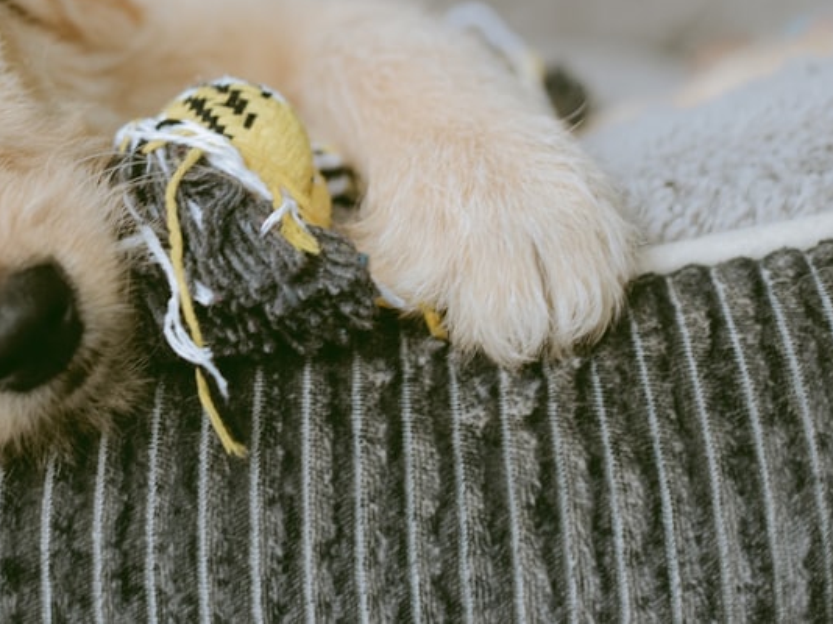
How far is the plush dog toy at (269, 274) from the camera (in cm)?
47.4
